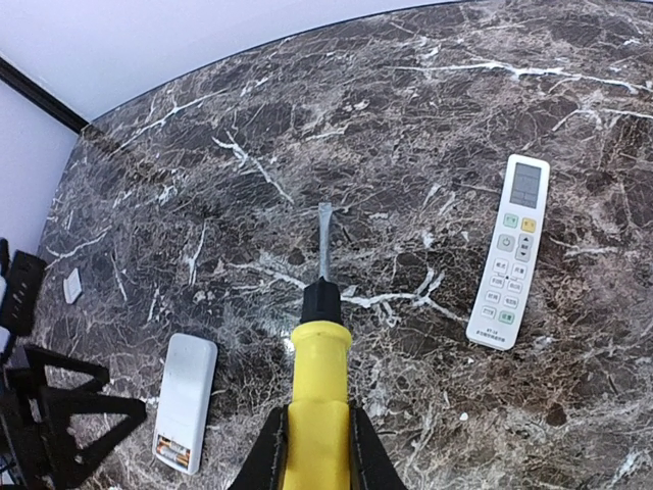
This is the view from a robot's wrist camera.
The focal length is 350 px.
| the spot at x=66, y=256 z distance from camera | 481 millimetres. |
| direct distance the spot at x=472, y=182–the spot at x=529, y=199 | 54 millimetres. |
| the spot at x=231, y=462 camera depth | 262 millimetres. |
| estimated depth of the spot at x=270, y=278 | 312 millimetres. |
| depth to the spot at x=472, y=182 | 269 millimetres. |
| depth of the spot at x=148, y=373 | 330 millimetres. |
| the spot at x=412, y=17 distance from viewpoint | 366 millimetres. |
